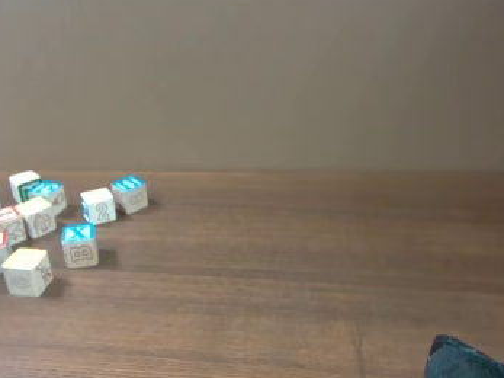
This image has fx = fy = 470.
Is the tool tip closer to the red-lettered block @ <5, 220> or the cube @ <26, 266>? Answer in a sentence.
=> Among the red-lettered block @ <5, 220> and the cube @ <26, 266>, the end effector's fingertips are closer to the cube.
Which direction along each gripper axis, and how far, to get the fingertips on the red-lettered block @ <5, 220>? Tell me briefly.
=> Shift 7.8 inches left, 6.2 inches down and 13.6 inches forward.
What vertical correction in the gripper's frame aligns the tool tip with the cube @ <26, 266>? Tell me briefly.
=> Move the gripper 6.2 inches down.
